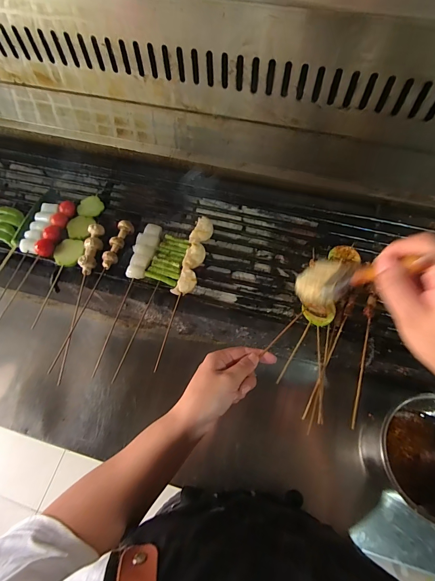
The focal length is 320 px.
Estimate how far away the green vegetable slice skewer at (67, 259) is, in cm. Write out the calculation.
Edges: (82, 200), (33, 328)
Real span ≈ 21.2 cm
Span in the image = √((82 − 33)² + (328 − 200)²) = 137 px
Distance = focal length × real span ÷ span in the image = 320 × 21.2 ÷ 137 = 49.5 cm
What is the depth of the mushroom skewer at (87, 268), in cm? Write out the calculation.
Edges: (103, 229), (57, 382)
Real span ≈ 23.5 cm
Span in the image = √((103 − 57)² + (382 − 229)²) = 160 px
Distance = focal length × real span ÷ span in the image = 320 × 23.5 ÷ 160 = 47.0 cm
